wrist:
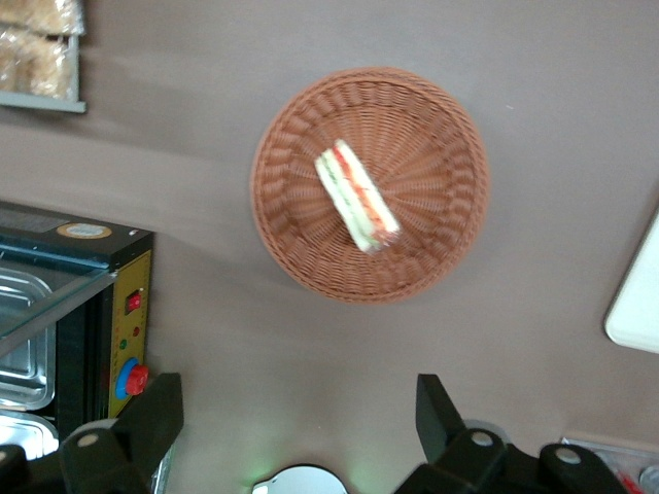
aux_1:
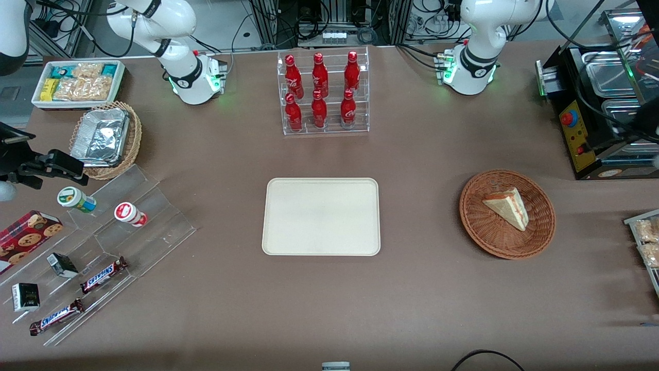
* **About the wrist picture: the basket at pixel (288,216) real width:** 29.2 centimetres
